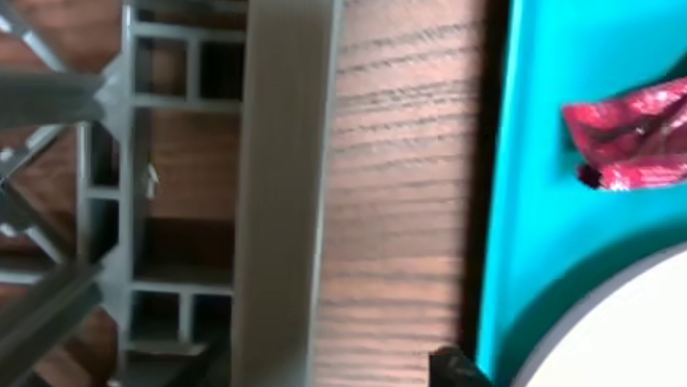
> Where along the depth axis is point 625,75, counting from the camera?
16.3cm
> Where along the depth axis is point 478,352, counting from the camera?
16.5cm
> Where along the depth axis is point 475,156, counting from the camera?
16.7cm
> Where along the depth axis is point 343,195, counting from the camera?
16.6cm
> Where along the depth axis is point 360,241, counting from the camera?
17.0cm
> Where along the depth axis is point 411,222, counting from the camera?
17.0cm
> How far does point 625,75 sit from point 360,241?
10.0cm
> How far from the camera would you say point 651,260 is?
15.9cm
